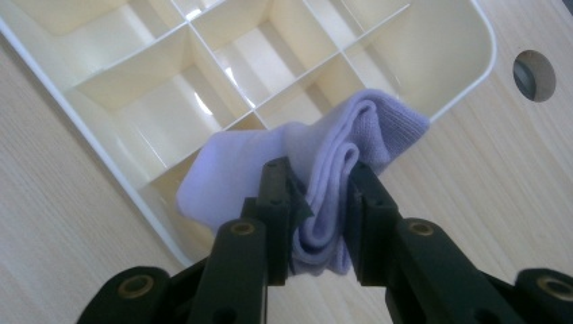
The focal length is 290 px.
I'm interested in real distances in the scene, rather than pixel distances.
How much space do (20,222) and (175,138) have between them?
98 mm

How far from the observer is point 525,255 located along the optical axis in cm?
23.9

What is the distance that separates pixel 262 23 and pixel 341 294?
19.9 centimetres

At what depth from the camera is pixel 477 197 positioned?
9.23 inches

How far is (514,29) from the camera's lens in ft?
0.843

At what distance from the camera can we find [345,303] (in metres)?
0.204

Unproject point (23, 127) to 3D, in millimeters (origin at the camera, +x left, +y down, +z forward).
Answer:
(155, -21, 173)

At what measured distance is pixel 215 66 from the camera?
0.528 ft

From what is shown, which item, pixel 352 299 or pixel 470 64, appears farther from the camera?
pixel 352 299

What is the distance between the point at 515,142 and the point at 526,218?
0.064 metres

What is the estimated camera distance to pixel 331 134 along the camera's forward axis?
8.8 centimetres

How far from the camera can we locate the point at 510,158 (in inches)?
9.63

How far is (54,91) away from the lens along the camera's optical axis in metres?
0.108

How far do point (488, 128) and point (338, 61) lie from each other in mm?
156

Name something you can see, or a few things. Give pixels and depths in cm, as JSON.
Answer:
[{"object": "folded lilac sock", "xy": [338, 145], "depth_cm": 8.8}]

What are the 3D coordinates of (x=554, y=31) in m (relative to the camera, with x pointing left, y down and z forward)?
(-0.246, -0.120, 0.267)

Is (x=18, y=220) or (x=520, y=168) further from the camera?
(x=520, y=168)

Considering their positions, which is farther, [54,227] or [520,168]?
[520,168]
